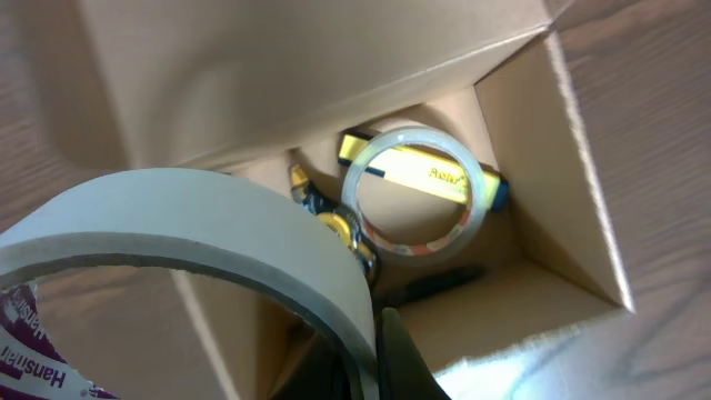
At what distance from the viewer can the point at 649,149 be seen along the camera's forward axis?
251 millimetres

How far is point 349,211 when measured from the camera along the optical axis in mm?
238

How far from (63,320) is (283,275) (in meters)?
0.302

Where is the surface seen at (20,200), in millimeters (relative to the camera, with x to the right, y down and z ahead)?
(-245, 0, 258)

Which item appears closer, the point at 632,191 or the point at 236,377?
the point at 236,377

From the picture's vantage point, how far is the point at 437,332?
195 mm

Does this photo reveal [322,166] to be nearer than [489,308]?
No

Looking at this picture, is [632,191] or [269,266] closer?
[269,266]

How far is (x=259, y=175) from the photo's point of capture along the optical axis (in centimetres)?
25.5

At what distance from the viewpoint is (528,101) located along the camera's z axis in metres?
0.180

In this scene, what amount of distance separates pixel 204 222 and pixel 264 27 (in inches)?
4.72

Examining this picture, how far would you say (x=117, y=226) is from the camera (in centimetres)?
5.8

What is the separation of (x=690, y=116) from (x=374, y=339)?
29.8cm

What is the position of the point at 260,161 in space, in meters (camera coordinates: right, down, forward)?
(-0.068, -0.027, 0.250)

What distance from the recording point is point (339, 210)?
238 millimetres

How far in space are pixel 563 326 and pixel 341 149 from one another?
0.157 meters

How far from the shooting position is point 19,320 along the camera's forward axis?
0.274ft
